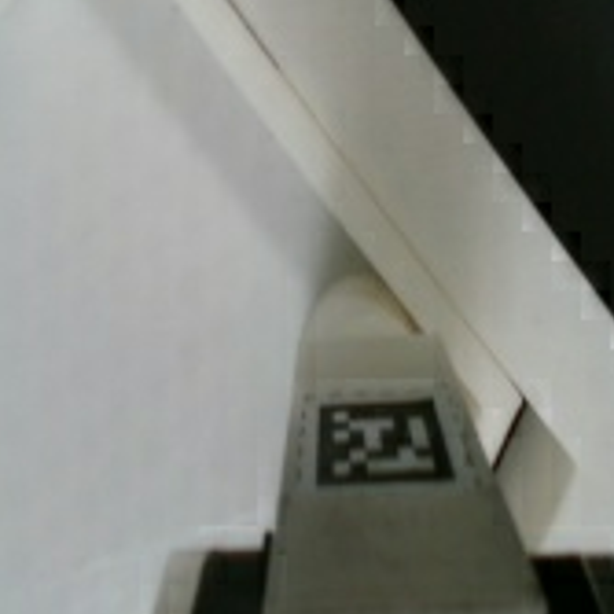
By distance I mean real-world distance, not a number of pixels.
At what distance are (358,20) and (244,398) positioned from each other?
0.066 m

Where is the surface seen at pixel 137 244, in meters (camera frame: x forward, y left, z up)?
(0.152, 0.043, 0.009)

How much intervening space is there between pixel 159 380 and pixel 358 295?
5.4cm

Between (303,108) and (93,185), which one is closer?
(303,108)

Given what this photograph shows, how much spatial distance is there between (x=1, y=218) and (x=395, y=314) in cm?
9.8

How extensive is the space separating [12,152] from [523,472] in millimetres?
132

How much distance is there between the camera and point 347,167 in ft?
0.405

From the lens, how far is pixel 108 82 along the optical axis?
14.7 centimetres

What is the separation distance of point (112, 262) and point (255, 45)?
56mm

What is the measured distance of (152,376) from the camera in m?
0.156

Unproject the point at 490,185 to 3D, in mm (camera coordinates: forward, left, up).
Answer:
(124, -40, 15)

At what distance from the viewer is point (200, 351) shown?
155 mm

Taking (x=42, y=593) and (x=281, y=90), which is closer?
(x=281, y=90)

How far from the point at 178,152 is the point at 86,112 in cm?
2.2

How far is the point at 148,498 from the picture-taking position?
161 millimetres

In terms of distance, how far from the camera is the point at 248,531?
162mm

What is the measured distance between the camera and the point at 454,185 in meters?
0.124

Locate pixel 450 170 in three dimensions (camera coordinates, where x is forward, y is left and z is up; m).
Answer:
(0.124, -0.031, 0.017)

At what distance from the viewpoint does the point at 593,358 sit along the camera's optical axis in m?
0.129

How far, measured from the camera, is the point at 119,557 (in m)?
0.163
